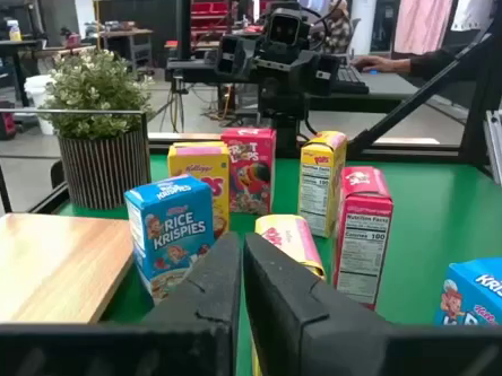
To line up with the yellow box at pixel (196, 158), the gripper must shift left.
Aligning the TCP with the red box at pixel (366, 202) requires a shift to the right.
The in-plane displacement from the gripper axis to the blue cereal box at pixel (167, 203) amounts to 4.7 centimeters to the left and 7.3 centimeters down.
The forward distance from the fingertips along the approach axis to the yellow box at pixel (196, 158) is 32.8 centimeters.
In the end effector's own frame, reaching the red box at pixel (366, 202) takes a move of 12.8 centimeters to the right, 6.8 centimeters down and 19.8 centimeters forward.
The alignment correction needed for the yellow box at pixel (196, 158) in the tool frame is 2.5 centimeters to the left and 6.6 centimeters down.
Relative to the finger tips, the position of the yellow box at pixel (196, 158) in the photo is higher.
